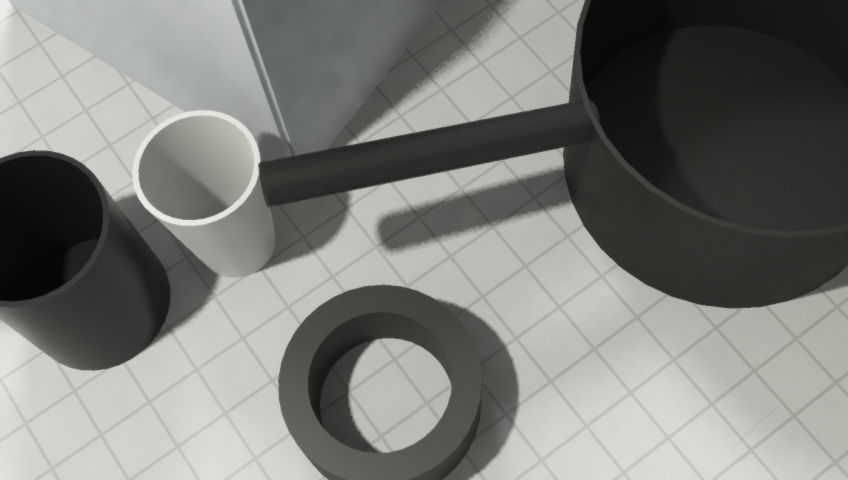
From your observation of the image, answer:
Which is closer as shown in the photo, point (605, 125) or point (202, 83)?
point (202, 83)

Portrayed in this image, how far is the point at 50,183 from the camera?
0.57 meters

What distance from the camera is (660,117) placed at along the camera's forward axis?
65.5cm

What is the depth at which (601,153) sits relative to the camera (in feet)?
1.76

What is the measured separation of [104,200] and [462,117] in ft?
0.78

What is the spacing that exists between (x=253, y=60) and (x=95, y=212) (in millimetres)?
148

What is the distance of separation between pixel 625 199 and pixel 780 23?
0.20m

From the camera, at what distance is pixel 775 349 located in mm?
600

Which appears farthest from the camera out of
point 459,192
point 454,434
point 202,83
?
point 459,192

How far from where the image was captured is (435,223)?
63.9cm

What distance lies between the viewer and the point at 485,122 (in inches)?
20.64

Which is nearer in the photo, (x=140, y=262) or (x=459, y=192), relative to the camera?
(x=140, y=262)

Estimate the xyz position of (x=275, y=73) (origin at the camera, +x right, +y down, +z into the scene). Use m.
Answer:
(-0.077, -0.086, 0.547)

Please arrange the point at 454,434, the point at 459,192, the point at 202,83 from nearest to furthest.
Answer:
the point at 454,434 → the point at 202,83 → the point at 459,192

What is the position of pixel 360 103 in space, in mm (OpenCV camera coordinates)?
(-40, -87, 669)

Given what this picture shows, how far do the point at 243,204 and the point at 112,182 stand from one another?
0.16 meters

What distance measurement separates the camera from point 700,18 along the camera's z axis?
2.203 ft

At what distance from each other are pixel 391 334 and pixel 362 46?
171 mm

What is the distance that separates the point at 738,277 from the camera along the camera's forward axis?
561mm

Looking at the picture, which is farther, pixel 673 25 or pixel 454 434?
pixel 673 25

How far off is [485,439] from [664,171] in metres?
0.20

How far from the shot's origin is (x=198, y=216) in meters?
0.63

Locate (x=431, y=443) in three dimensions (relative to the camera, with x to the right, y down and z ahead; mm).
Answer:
(4, 104, 540)
